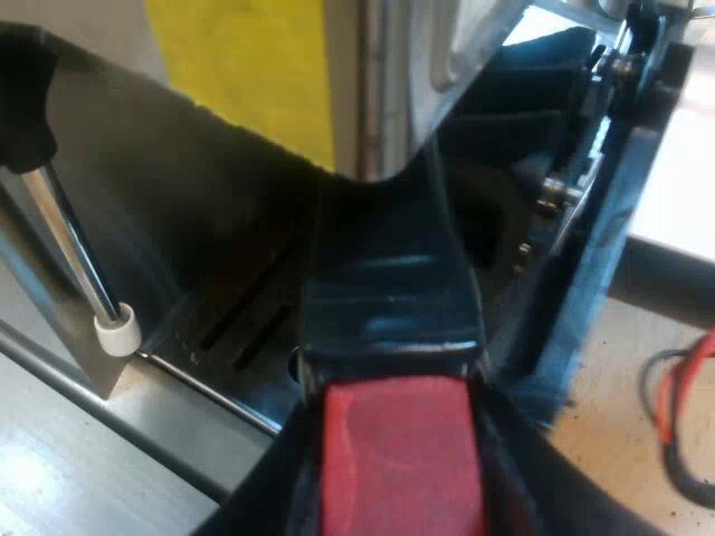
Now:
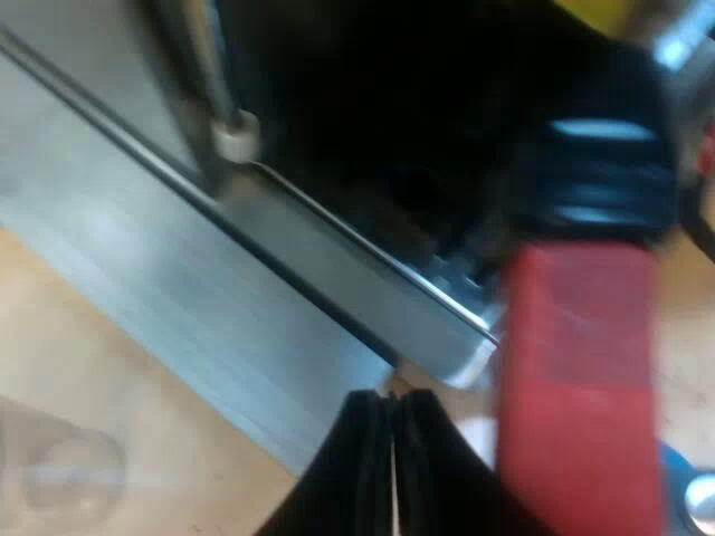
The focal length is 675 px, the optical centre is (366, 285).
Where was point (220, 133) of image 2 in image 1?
[97, 327]
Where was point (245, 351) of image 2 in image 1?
out of view
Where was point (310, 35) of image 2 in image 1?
[190, 228]
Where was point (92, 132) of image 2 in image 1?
out of view
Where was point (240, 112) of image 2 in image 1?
[116, 303]
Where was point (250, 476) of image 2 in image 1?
out of view
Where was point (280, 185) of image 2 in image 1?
[172, 375]
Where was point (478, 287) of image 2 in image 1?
hidden
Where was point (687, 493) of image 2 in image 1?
out of view
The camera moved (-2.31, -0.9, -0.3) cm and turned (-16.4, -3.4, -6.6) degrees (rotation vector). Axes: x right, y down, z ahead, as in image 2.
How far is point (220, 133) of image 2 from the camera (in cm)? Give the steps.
Match in image 1: (97, 327)
Lens distortion: small
Without the rotation = (97, 327) rotated by (16.4, 3.4, 6.6) degrees = (144, 103)
Shift in x = 144 - 220 = -76 px
Pixels from centre = 144 - 366 = -222 px
Depth = (focal length * move right - pixels from centre * move ahead) / shift = (675 * (-2.31) - (-222) * (-0.3)) / (-76) = (-1559.25 - 66.6) / (-76) = -1625.85 / (-76) = 21.4 cm
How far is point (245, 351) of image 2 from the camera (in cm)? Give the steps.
Match in image 1: out of view, so can't triangulate
Depth: about 24.2 cm
